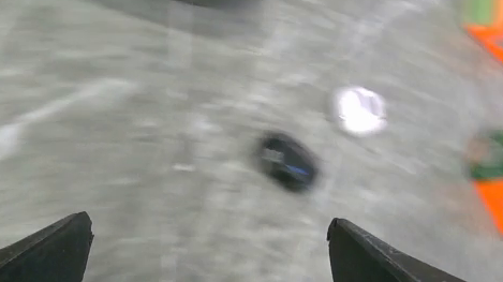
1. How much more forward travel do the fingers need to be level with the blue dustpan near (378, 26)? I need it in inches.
Can't see any blue dustpan
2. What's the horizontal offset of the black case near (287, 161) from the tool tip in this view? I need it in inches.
2.2 in right
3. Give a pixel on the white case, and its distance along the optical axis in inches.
(358, 108), 15.9 in
